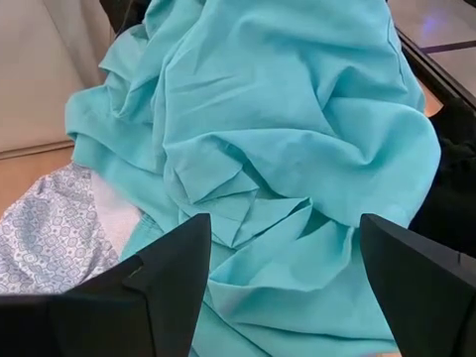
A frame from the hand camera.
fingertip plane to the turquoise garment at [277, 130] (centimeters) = 12
